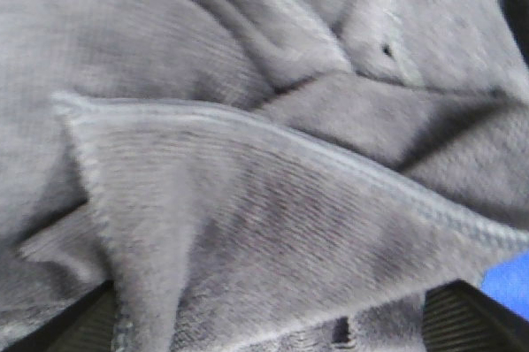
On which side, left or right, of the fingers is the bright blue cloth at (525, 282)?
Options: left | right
right
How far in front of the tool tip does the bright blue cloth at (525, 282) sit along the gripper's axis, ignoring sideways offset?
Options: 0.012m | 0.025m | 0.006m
0.025m
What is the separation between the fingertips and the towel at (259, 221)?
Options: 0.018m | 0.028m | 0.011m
0.028m
